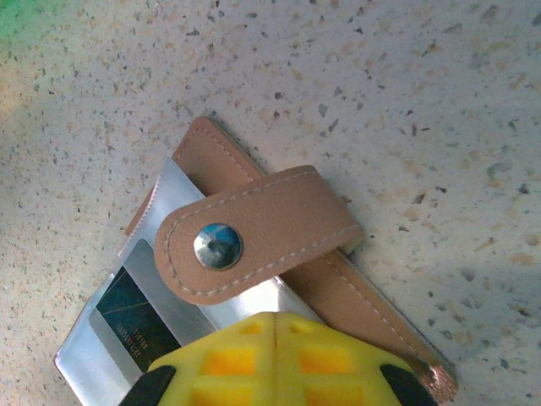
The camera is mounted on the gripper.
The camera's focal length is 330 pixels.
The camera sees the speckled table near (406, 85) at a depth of 7.8 cm.
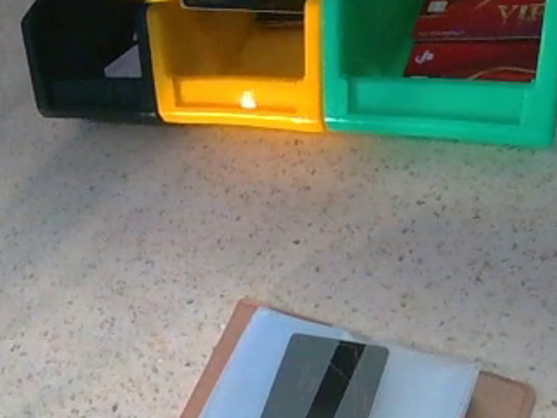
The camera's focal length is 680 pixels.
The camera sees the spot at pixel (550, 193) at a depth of 33.9 cm.
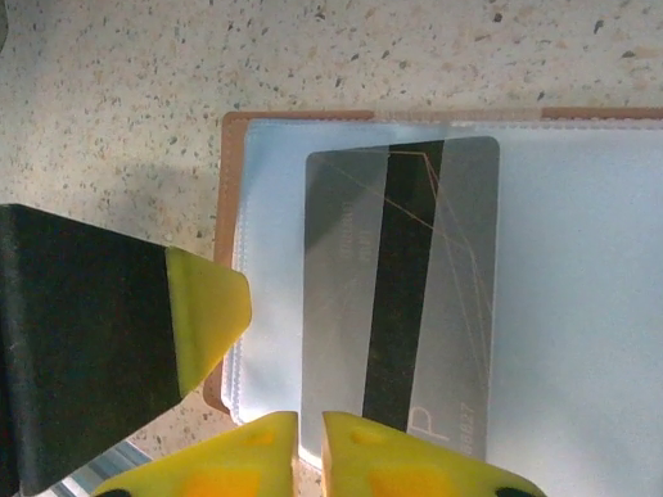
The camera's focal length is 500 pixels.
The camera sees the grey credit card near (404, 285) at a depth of 12.0 cm.
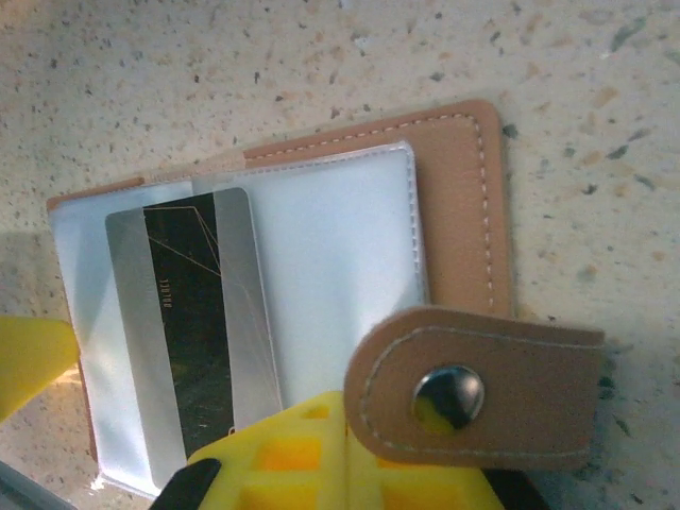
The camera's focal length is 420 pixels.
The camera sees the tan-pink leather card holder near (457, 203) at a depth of 8.0 cm.
